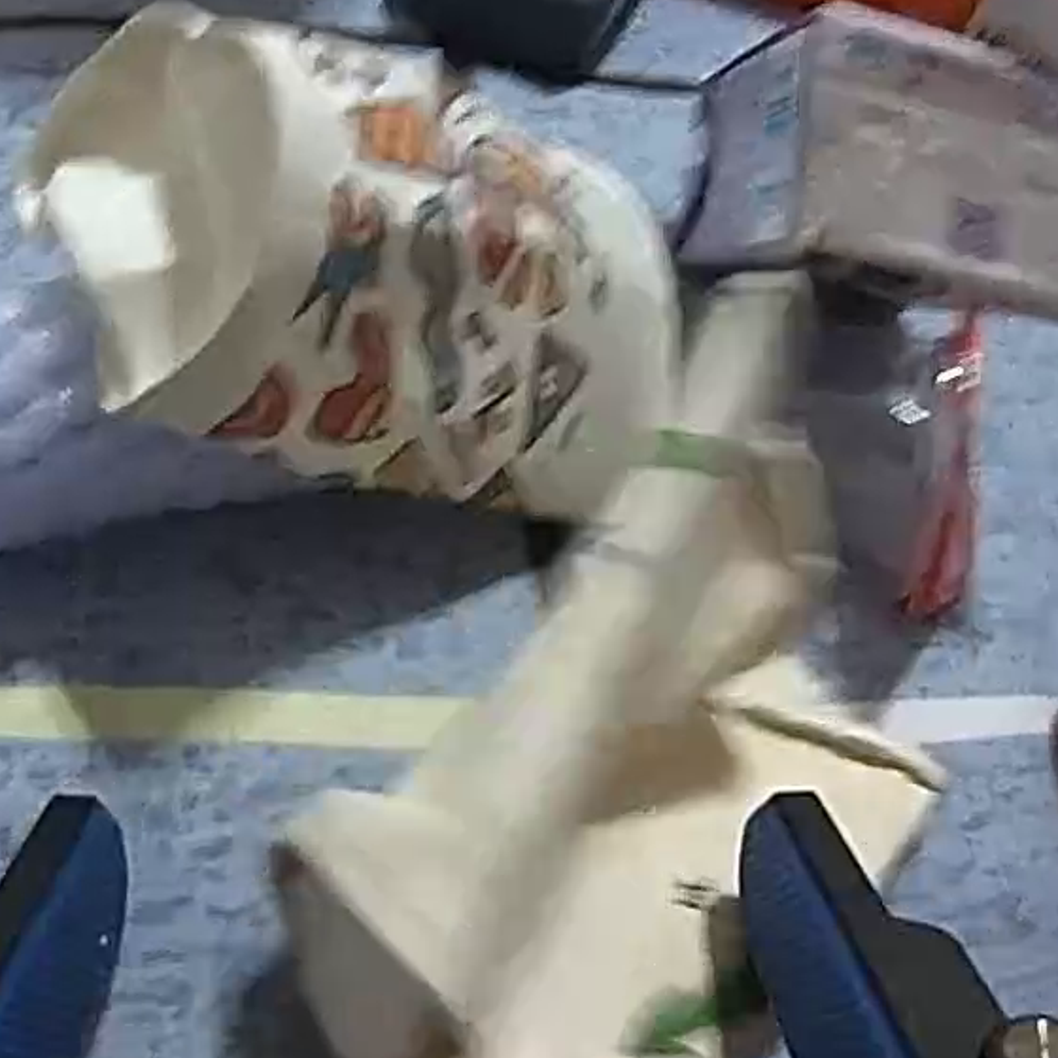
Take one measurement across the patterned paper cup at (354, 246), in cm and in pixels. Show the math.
Physical span ≈ 5.1 cm
Edges: (302, 476), (398, 54)
Apparent span = √((398 − 302)² + (476 − 54)²) = 433 px
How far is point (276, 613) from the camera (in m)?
0.147
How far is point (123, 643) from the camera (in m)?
0.140
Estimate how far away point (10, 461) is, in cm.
12.5
